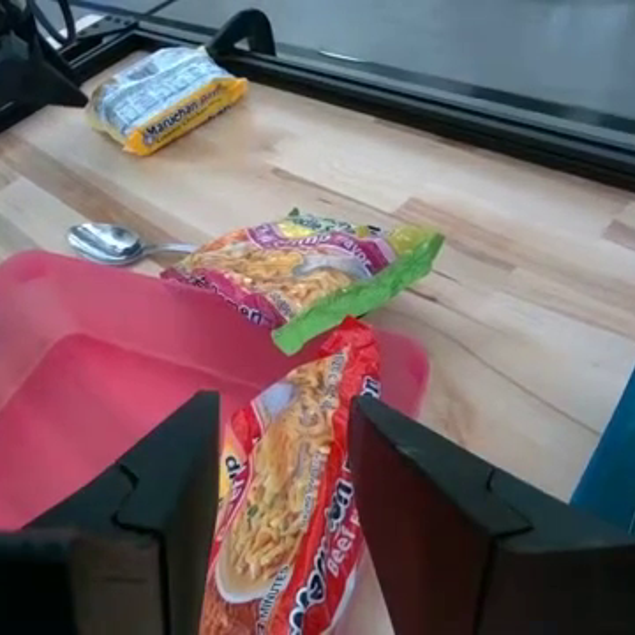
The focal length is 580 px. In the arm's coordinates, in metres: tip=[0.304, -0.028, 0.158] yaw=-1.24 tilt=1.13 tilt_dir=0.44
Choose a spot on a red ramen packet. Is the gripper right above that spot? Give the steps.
Red ramen packet: at (286, 552)
Going straight down, the gripper lands at: (333, 566)
Gap right in the picture: about -0.014 m
Gap up in the picture: about 0.005 m
Picture right, in the arm's axes = (cos(yaw), sin(yaw)) = (cos(-1.24), sin(-1.24)) = (0.325, -0.946)
Picture up, in the arm's axes = (-sin(yaw), cos(yaw)) = (0.946, 0.325)
Move = gap right * picture right + gap up * picture up = -0.014 * (0.325, -0.946) + 0.005 * (0.946, 0.325) = (0.000, 0.015) m
New position = tip + move = (0.304, -0.028) + (0.000, 0.015) = (0.304, -0.013) m
Length of the move = sqrt(0.000^2 + 0.015^2) = 0.015 m
Lined up (within 0.02 m)? 0.015 < 0.02, so yes
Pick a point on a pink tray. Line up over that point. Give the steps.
Pink tray: at (82, 344)
Going straight down, the gripper lands at: (333, 566)
Gap right in the picture: about -0.155 m
Gap up in the picture: about 0.187 m
Picture right, in the arm's axes = (cos(yaw), sin(yaw)) = (cos(-1.24), sin(-1.24)) = (0.325, -0.946)
Picture up, in the arm's axes = (-sin(yaw), cos(yaw)) = (0.946, 0.325)
Move = gap right * picture right + gap up * picture up = -0.155 * (0.325, -0.946) + 0.187 * (0.946, 0.325) = (0.127, 0.207) m
New position = tip + move = (0.304, -0.028) + (0.127, 0.207) = (0.431, 0.179) m
Length of the move = sqrt(0.127^2 + 0.207^2) = 0.243 m
Lined up before the move (within 0.02 m)? 0.243 >= 0.02, so no
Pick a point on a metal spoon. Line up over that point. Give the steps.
Metal spoon: at (101, 240)
Going straight down, the gripper lands at: (333, 566)
Gap right in the picture: about -0.144 m
Gap up in the picture: about 0.266 m
Picture right, in the arm's axes = (cos(yaw), sin(yaw)) = (cos(-1.24), sin(-1.24)) = (0.325, -0.946)
Picture up, in the arm's axes = (-sin(yaw), cos(yaw)) = (0.946, 0.325)
Move = gap right * picture right + gap up * picture up = -0.144 * (0.325, -0.946) + 0.266 * (0.946, 0.325) = (0.205, 0.223) m
New position = tip + move = (0.304, -0.028) + (0.205, 0.223) = (0.509, 0.195) m
Length of the move = sqrt(0.205^2 + 0.223^2) = 0.303 m
Lined up before the move (within 0.02 m)? 0.303 >= 0.02, so no
